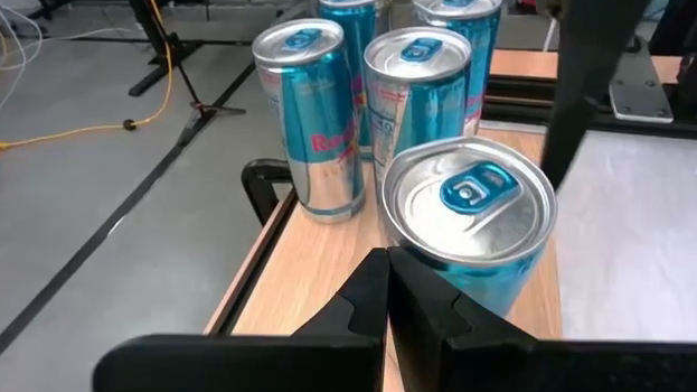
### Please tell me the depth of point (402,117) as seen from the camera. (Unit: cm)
About 17.3 centimeters

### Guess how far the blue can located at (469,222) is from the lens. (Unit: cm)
About 10.6 centimeters

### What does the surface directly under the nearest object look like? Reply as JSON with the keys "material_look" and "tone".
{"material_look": "wood grain", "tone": "light brown"}

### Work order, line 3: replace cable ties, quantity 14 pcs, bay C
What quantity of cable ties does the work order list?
14 pcs

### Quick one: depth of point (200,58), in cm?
About 257.5 centimeters

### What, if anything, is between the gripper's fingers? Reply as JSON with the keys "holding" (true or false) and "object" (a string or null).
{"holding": false, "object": null}

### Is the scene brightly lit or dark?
Brightly lit

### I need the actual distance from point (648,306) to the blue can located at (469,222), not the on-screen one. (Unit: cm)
About 24.0 centimeters

